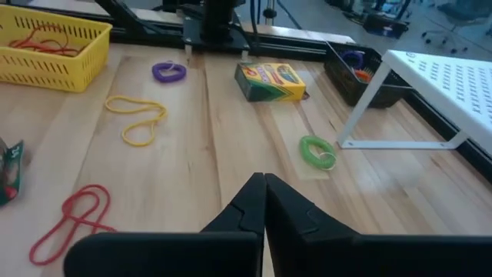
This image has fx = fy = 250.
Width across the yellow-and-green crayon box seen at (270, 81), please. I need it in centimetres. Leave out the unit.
10

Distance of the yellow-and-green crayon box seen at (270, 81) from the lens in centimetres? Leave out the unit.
39

